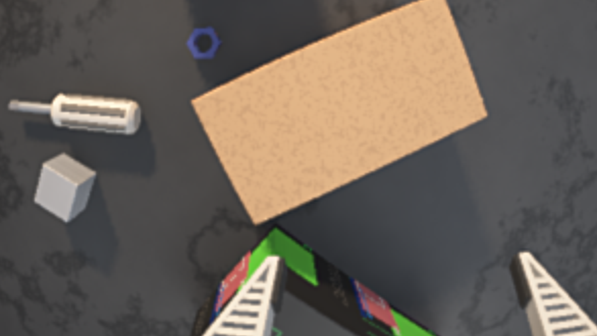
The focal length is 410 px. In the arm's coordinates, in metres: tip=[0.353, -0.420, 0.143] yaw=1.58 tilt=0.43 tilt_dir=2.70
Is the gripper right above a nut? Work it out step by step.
Nut: pixel (194, 41)
Going straight down, the gripper lands at: (351, 177)
Offset right in the image ≈ -0.092 m
Offset up in the image ≈ 0.075 m
Image right, in the arm's axes = (cos(yaw), sin(yaw)) = (cos(1.58), sin(1.58)) = (-0.009, 1.000)
Image up, in the arm's axes = (-sin(yaw), cos(yaw)) = (-1.000, -0.009)
Move = offset right × image right + offset up × image up = -0.092 × (-0.009, 1.000) + 0.075 × (-1.000, -0.009) = (-0.074, -0.093) m
New position = tip + move = (0.353, -0.420) + (-0.074, -0.093) = (0.279, -0.513) m
Length of the move = √((-0.074)² + (-0.093)²) = 0.119 m
Lined up (within 0.02 m)? 0.119 ≥ 0.02, so no
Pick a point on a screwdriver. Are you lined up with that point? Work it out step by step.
Screwdriver: pixel (88, 113)
Going straight down, the gripper lands at: (351, 177)
Offset right in the image ≈ -0.166 m
Offset up in the image ≈ 0.034 m
Image right, in the arm's axes = (cos(yaw), sin(yaw)) = (cos(1.58), sin(1.58)) = (-0.009, 1.000)
Image up, in the arm's axes = (-sin(yaw), cos(yaw)) = (-1.000, -0.009)
Move = offset right × image right + offset up × image up = -0.166 × (-0.009, 1.000) + 0.034 × (-1.000, -0.009) = (-0.033, -0.166) m
New position = tip + move = (0.353, -0.420) + (-0.033, -0.166) = (0.320, -0.586) m
Length of the move = √((-0.033)² + (-0.166)²) = 0.169 m
Lined up (within 0.02 m)? 0.169 ≥ 0.02, so no
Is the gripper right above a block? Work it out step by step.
Block: pixel (64, 186)
Going straight down, the gripper lands at: (351, 177)
Offset right in the image ≈ -0.189 m
Offset up in the image ≈ -0.013 m
Image right, in the arm's axes = (cos(yaw), sin(yaw)) = (cos(1.58), sin(1.58)) = (-0.009, 1.000)
Image up, in the arm's axes = (-sin(yaw), cos(yaw)) = (-1.000, -0.009)
Move = offset right × image right + offset up × image up = -0.189 × (-0.009, 1.000) + (-0.013) × (-1.000, -0.009) = (0.015, -0.189) m
New position = tip + move = (0.353, -0.420) + (0.015, -0.189) = (0.368, -0.609) m
Length of the move = √(0.015² + (-0.189)²) = 0.190 m
Lined up (within 0.02 m)? 0.190 ≥ 0.02, so no
